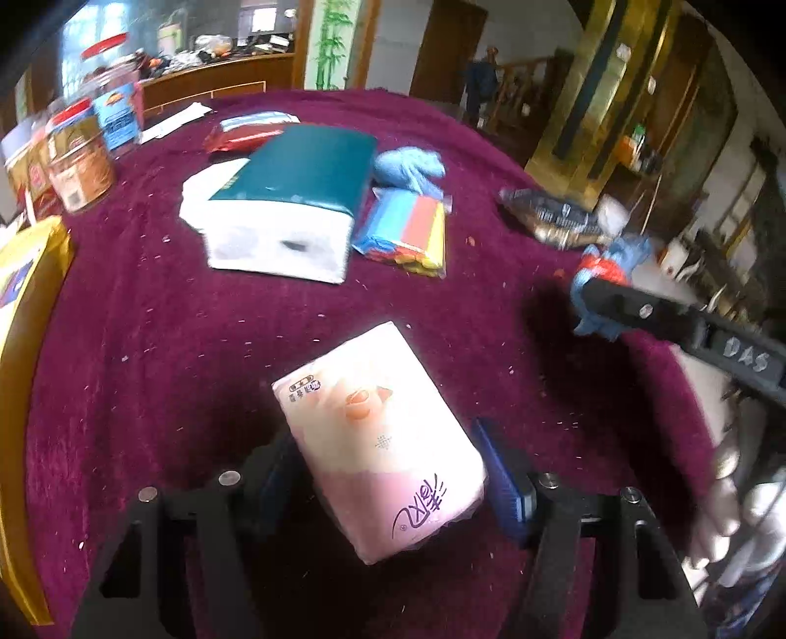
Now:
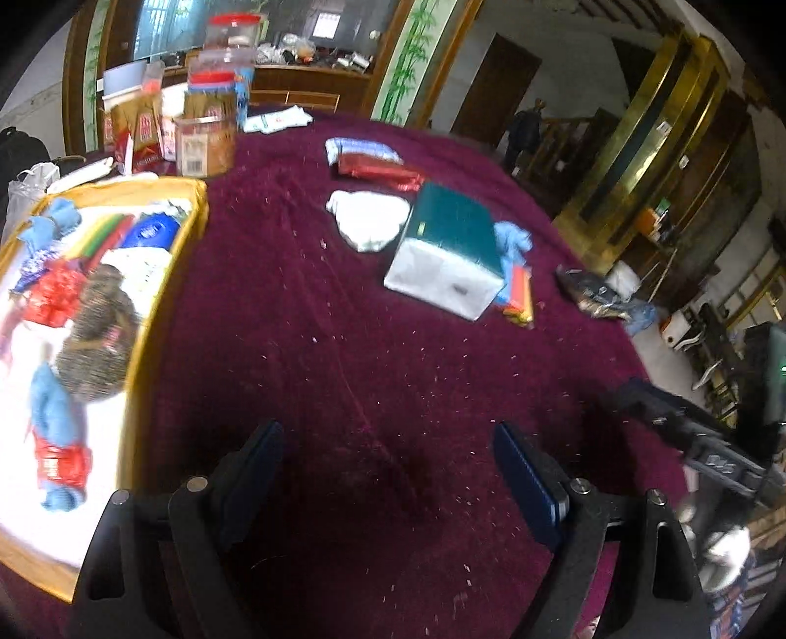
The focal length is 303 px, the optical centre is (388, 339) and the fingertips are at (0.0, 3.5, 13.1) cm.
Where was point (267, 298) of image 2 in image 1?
[98, 320]
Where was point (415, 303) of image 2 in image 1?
[254, 279]
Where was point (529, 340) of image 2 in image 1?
[443, 294]
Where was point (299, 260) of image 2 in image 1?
[135, 266]
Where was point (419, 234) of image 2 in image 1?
[221, 189]
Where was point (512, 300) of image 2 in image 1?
[404, 242]
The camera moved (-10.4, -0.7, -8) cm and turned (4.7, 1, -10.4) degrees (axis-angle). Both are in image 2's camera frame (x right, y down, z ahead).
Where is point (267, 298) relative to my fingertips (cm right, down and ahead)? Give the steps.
Same point in image 1: (98, 320)
Lens distortion: too large to triangulate
Depth by eye: about 21.3 cm
Right of the camera: about -9.0 cm
Down from the camera: about -3.1 cm
Offset = (right, down, depth) - fingertips = (-9.0, -3.1, 21.3) - (0.0, 3.5, 13.1) = (-9.0, -6.6, 8.2) cm
Between the fingers? no
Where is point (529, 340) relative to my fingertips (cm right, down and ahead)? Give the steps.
Same point in image 1: (443, 294)
Lens distortion: too large to triangulate
Depth by eye: about 27.7 cm
Right of the camera: about 14.0 cm
Down from the camera: about 0.1 cm
Offset = (right, down, depth) - fingertips = (14.0, 0.1, 27.7) - (0.0, 3.5, 13.1) = (14.0, -3.4, 14.6) cm
Between the fingers? no
